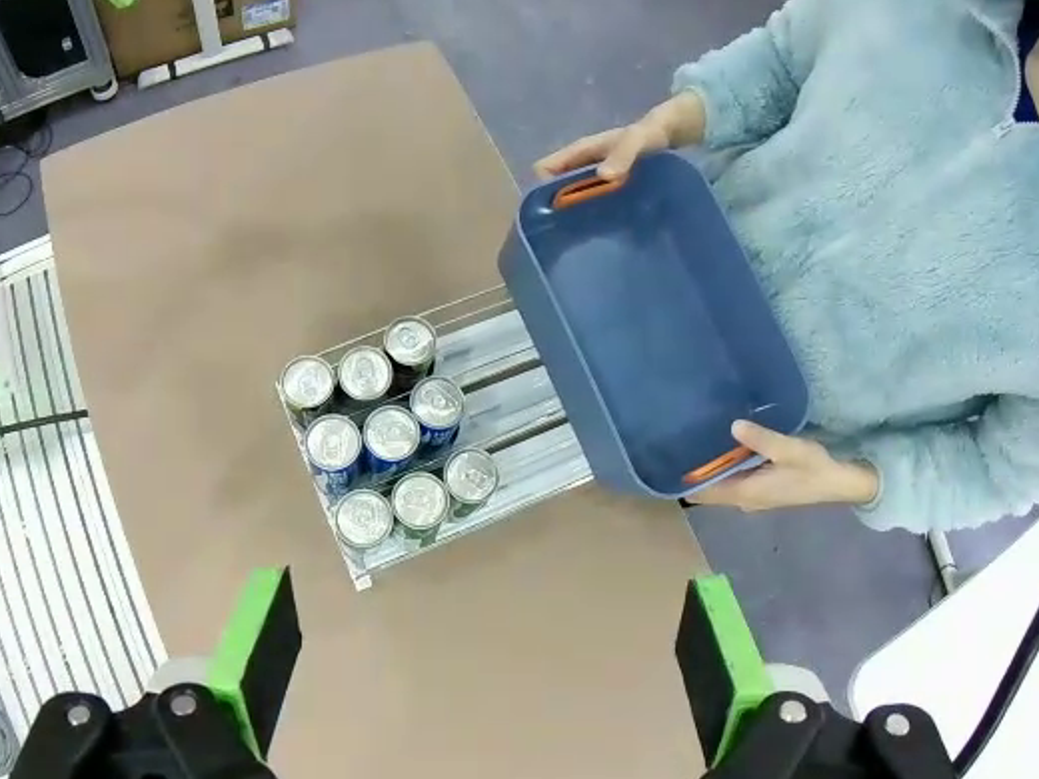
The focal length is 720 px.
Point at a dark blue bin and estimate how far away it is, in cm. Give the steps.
Location: (652, 326)
Endpoints: (582, 171), (722, 476)
Apparent size = sqrt((722 - 582)**2 + (476 - 171)**2) = 336 px
Physical size ~ 29.0 cm
Distance = focal length * physical size / apparent size = 720 * 29.0 / 336 = 62.1 cm
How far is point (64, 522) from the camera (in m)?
0.819
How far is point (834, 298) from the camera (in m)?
0.562
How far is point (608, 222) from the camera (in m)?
0.675
